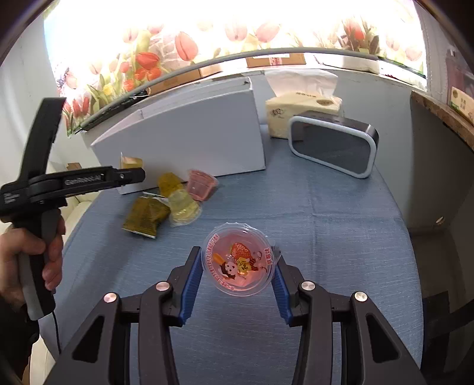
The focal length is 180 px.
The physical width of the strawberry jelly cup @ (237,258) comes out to 4.2 centimeters.
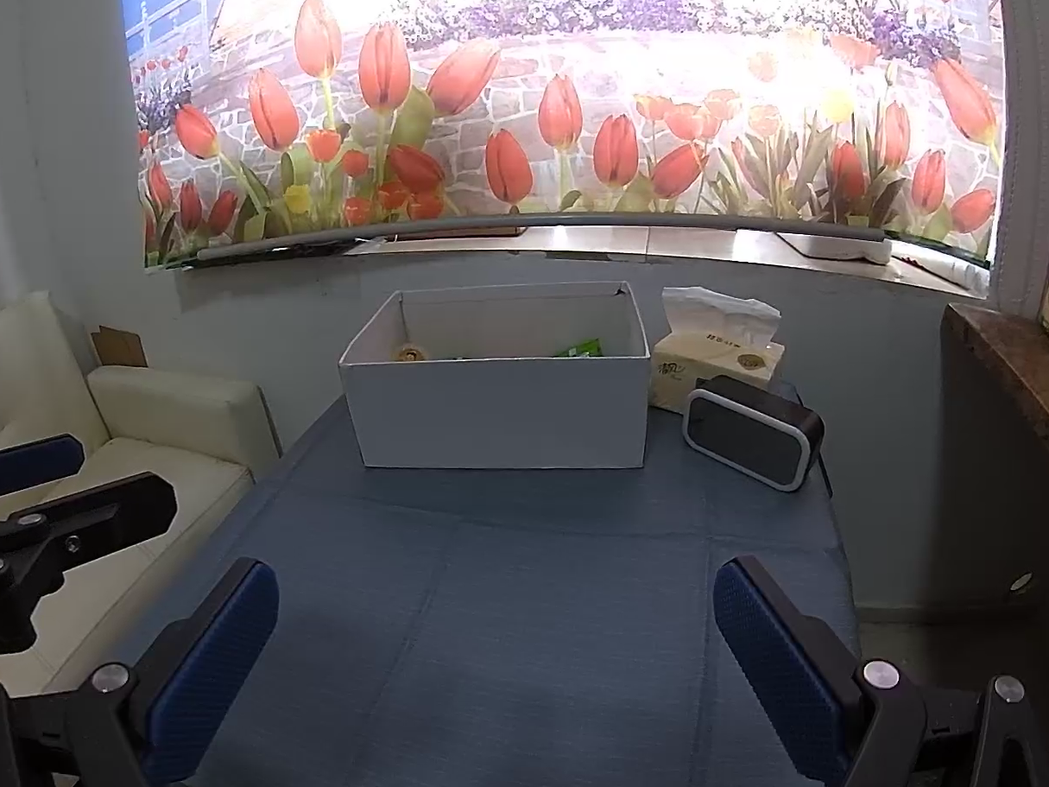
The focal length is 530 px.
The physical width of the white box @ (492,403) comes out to 28.1 centimeters.
